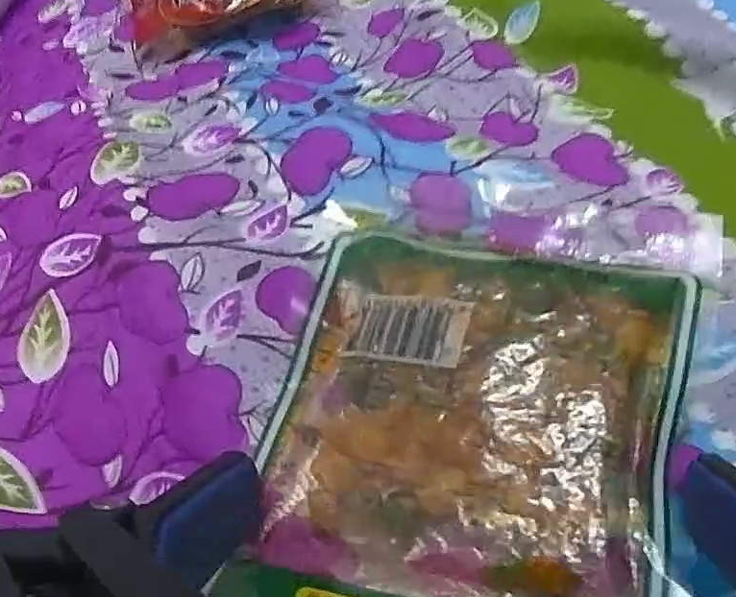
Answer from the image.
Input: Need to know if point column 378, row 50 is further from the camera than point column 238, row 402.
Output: Yes
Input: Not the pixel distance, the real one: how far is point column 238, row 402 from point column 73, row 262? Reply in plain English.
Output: Around 7.5 centimeters, point to point.
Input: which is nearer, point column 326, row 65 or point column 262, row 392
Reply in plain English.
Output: Point column 262, row 392 is closer.
